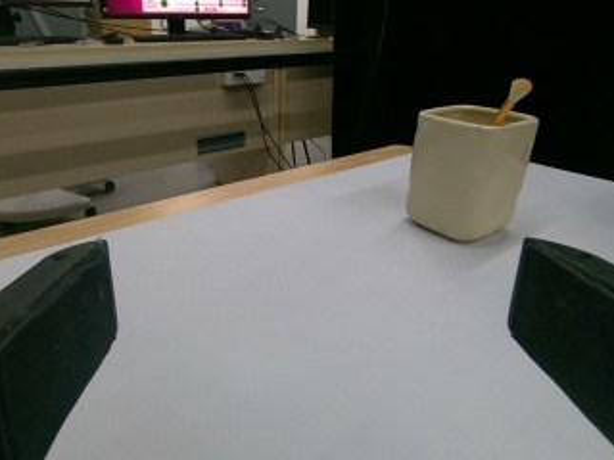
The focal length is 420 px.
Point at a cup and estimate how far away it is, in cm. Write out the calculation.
Position in the image: (472, 171)
Opposite edges: (411, 161), (522, 183)
Size in pixels = sqrt((522 - 411)**2 + (183 - 161)**2) = 113 px
True size ~ 9.9 cm
Depth = focal length * true size / size in pixels = 420 * 9.9 / 113 = 36.8 cm
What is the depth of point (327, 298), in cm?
30.5
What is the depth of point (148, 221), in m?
0.469
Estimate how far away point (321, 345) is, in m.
0.260
